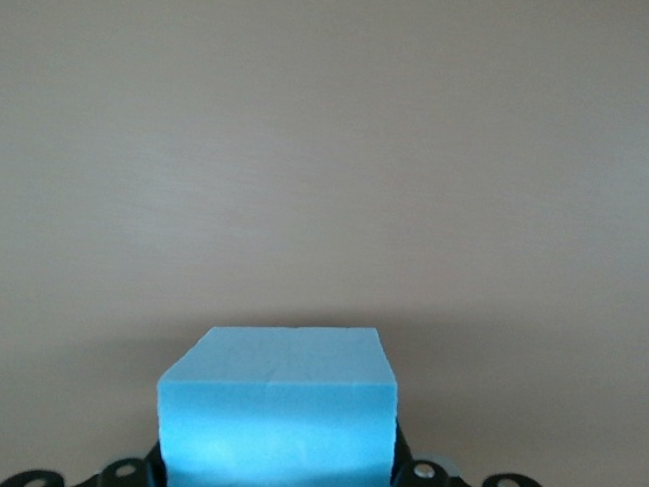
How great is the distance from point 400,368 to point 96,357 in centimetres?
16.6

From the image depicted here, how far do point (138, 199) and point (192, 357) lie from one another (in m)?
0.129

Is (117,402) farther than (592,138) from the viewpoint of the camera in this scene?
No

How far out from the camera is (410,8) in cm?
26.4

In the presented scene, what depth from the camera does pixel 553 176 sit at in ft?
0.888

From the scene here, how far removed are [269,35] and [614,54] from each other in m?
0.207

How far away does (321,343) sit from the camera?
0.540 feet

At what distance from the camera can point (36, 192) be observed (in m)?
0.233

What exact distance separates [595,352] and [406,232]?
138 millimetres

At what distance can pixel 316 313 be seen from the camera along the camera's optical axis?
0.823ft

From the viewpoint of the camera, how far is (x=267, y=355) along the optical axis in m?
0.149

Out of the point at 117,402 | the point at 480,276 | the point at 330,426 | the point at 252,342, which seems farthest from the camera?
the point at 480,276

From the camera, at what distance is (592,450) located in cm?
27.0

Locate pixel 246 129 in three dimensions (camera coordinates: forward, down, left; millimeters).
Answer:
(249, -63, 43)

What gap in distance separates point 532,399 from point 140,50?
29.7cm

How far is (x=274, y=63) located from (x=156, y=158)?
83mm

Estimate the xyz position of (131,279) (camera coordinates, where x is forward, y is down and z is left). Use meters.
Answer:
(0.238, 0.019, 0.103)

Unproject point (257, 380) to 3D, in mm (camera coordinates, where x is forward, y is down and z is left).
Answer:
(126, 38, 19)

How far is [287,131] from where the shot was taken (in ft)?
0.828

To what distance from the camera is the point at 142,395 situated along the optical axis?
0.237 meters

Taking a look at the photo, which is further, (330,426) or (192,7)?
(192,7)

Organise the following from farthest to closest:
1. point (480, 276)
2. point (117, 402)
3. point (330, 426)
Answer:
point (480, 276), point (117, 402), point (330, 426)

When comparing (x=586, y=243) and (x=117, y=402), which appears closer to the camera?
(x=117, y=402)
